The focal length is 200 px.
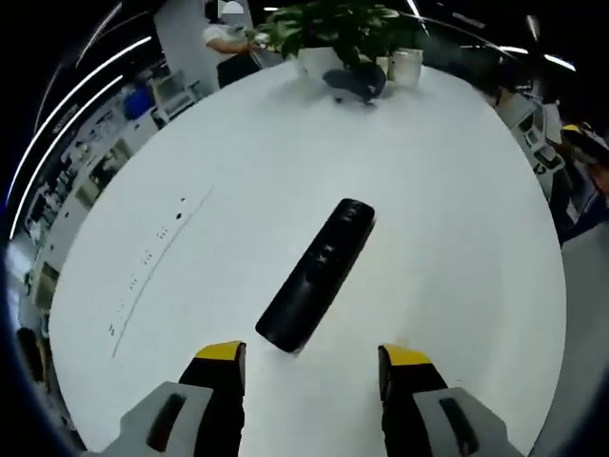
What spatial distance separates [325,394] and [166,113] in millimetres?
2332

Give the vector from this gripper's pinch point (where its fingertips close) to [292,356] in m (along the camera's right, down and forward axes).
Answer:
(-0.016, 0.045, 0.025)

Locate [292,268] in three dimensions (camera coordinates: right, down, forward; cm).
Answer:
(-2.1, 2.5, 19.0)

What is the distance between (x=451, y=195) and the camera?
21.9 cm

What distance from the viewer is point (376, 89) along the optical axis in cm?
34.9

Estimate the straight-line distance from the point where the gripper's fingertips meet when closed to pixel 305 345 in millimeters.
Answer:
47

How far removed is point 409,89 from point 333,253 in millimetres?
640

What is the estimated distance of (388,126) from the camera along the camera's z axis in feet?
1.018

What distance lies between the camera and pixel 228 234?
21.8 cm

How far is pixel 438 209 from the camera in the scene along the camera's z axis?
0.686ft

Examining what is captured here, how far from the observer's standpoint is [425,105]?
1.240 ft

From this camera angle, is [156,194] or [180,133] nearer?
[156,194]

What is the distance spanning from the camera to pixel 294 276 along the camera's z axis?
6.85 inches

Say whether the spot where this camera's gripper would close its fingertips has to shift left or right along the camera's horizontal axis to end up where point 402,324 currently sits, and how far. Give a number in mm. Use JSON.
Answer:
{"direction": "right", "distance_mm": 79}

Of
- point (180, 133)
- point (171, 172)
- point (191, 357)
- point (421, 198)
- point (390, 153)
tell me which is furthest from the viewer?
point (180, 133)

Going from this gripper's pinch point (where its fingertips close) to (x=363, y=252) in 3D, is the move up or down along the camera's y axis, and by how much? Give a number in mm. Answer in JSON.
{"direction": "up", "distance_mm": 41}

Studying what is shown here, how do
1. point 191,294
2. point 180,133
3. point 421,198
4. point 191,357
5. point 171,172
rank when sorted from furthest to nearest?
point 180,133, point 171,172, point 421,198, point 191,294, point 191,357

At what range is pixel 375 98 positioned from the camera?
0.385 metres

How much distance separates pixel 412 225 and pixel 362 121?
0.242 metres

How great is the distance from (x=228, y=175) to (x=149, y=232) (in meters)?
0.159

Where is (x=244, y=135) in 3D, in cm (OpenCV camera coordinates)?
(-13.7, -20.8, 33.4)

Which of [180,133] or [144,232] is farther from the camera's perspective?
[180,133]

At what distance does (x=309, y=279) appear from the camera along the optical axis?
168mm

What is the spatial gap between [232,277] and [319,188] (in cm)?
14.3

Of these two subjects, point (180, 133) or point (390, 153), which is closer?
point (390, 153)

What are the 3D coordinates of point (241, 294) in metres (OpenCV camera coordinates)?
(-0.071, 0.050, 0.181)

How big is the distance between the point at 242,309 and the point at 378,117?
40.0cm
